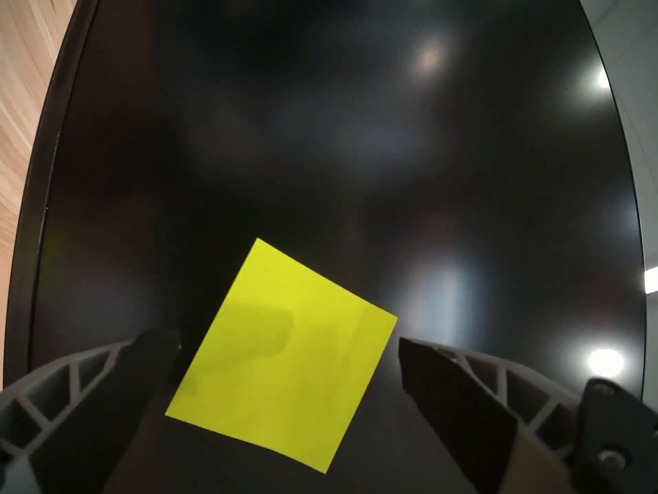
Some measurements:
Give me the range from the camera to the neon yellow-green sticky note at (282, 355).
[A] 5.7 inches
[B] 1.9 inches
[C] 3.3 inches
[A] 5.7 inches
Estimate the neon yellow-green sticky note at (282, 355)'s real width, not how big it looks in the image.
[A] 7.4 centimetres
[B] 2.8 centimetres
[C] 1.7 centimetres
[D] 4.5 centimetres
[A] 7.4 centimetres
